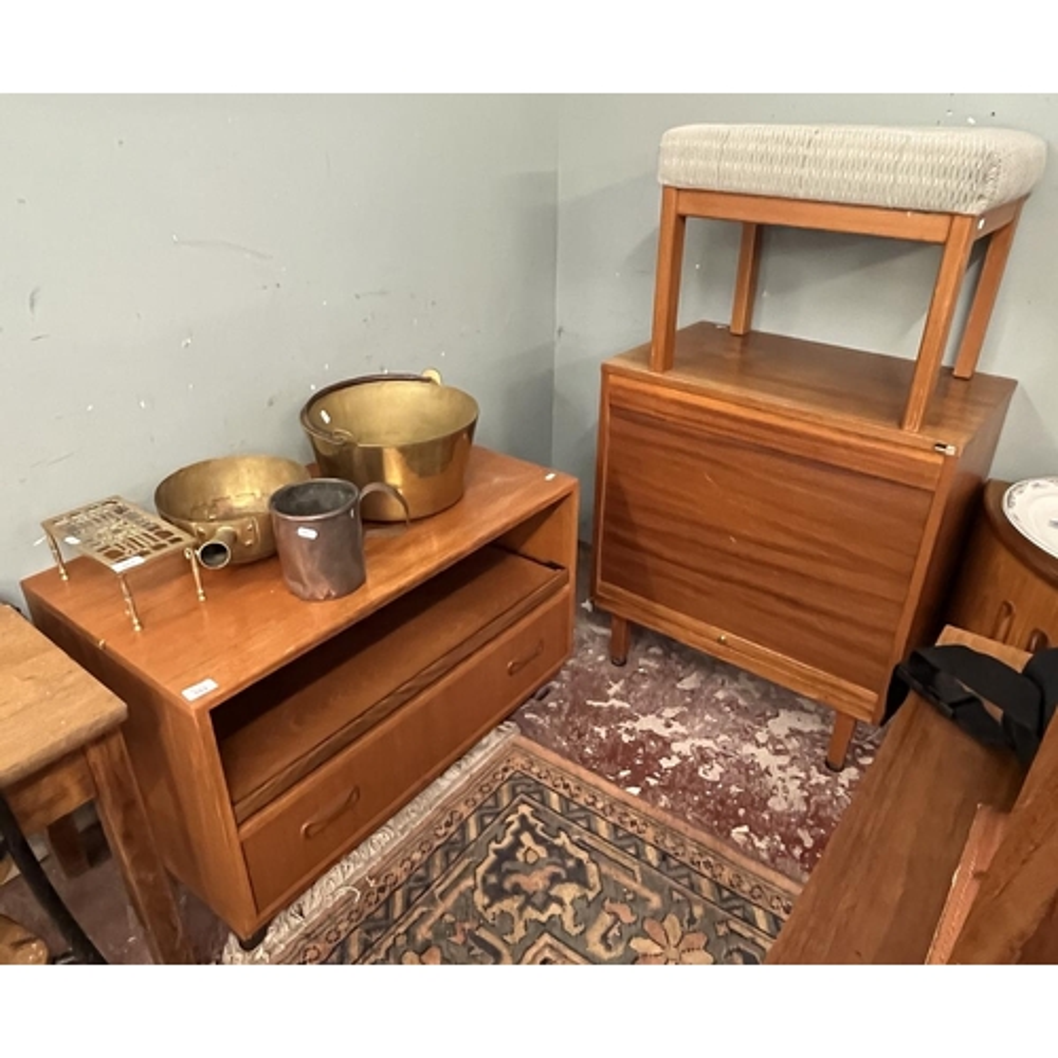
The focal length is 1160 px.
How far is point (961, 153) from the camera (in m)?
1.586
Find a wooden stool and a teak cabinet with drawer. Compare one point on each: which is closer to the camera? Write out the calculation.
Wooden stool: at (851, 202), depth ≈ 168.3 cm
Teak cabinet with drawer: at (324, 680), depth ≈ 186.6 cm
Depths: 168.3 < 186.6
Closer: wooden stool
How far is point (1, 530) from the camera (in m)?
1.682
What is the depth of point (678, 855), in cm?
188.0
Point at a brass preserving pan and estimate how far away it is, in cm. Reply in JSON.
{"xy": [394, 439], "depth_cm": 205.2}
